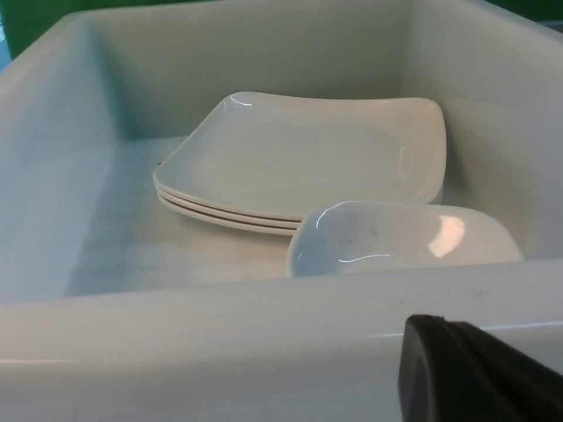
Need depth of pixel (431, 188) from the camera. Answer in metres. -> 0.412 m.
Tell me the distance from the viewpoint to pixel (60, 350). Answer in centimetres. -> 14.2 cm.
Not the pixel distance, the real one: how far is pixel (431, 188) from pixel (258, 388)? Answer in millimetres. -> 299 mm.
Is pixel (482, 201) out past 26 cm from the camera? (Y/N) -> Y.
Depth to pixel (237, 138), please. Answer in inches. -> 20.5 in.
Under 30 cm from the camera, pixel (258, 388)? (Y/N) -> Y.
